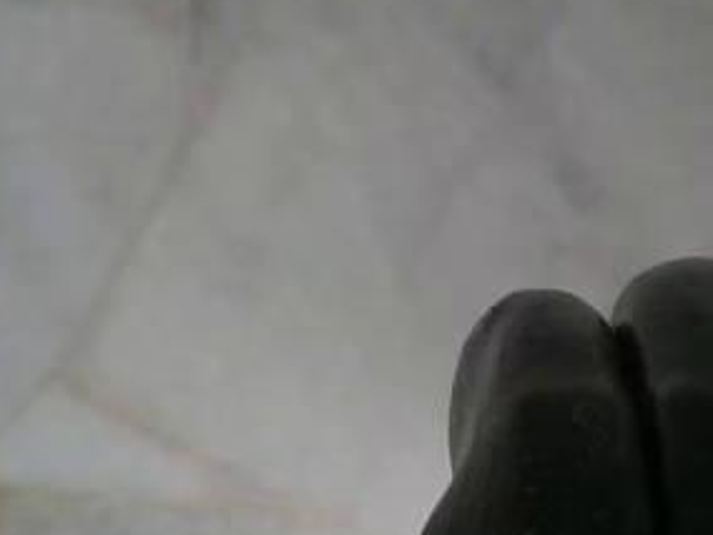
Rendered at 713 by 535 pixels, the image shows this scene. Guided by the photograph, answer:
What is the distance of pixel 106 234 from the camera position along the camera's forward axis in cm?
65.1

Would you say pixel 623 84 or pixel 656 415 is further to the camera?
pixel 623 84

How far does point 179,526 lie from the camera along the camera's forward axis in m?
0.65

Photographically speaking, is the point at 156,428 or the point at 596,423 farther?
the point at 156,428

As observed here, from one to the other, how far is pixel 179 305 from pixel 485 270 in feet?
0.61

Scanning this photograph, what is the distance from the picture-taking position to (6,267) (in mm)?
663

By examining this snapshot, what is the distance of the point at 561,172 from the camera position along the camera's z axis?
60.0cm

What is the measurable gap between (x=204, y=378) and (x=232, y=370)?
0.058ft

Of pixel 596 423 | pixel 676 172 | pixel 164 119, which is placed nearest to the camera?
pixel 596 423

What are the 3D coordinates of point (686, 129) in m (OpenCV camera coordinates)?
(0.196, -0.083, 0.584)

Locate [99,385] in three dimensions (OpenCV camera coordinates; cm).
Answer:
(-15.4, 7.3, 65.7)

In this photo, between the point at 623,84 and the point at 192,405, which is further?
the point at 192,405

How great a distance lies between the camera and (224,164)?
25.04 inches

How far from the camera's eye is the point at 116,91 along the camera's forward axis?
2.116 ft

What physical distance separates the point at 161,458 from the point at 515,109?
30.4 centimetres

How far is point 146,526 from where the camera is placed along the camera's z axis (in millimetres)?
658

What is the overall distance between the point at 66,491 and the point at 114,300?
0.404 feet

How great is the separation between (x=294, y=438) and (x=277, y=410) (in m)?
0.02

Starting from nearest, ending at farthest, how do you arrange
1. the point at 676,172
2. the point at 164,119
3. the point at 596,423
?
the point at 596,423 < the point at 676,172 < the point at 164,119

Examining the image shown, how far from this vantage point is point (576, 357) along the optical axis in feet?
0.25

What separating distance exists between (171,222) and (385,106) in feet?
0.48

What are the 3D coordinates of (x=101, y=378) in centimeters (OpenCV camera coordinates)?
(-15.2, 6.8, 65.7)

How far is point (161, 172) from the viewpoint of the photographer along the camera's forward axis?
2.109 feet
